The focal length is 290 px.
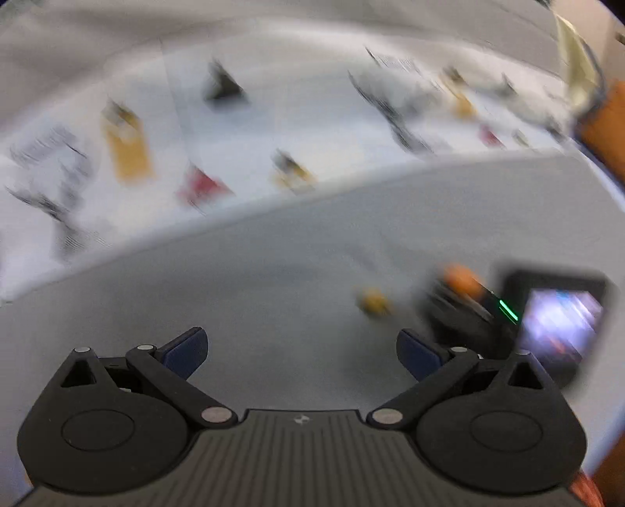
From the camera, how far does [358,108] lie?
1.436ft

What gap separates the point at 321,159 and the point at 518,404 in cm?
43.4

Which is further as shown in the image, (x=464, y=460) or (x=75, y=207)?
(x=75, y=207)

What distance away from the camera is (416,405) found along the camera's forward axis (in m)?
0.06

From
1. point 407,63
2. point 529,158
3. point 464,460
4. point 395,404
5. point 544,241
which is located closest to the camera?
point 464,460

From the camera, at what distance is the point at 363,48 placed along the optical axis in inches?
14.56

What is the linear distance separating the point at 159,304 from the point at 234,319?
94 mm

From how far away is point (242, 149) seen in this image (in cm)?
42.3

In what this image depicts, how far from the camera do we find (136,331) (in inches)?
10.97

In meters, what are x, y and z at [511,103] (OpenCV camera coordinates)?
(0.502, -0.380, 0.491)

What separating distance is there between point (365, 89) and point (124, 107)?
0.38 meters

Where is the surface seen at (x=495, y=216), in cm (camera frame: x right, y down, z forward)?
(29.0, -6.7, 36.8)

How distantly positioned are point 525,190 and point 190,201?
1.898 feet

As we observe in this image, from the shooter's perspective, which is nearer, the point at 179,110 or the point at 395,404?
the point at 395,404

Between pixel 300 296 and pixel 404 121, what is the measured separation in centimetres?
38.6

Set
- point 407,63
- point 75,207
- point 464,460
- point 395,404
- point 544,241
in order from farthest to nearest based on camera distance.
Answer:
point 407,63
point 75,207
point 544,241
point 395,404
point 464,460

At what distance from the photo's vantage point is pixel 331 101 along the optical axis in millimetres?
418

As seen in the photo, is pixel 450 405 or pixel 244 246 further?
pixel 244 246

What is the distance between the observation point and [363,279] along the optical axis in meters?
0.32

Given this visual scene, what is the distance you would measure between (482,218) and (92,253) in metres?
0.58

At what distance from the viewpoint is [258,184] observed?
417mm

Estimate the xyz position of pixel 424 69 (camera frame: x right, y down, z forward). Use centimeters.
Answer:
(22.0, -35.2, 41.7)

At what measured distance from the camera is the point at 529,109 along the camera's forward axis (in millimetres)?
503
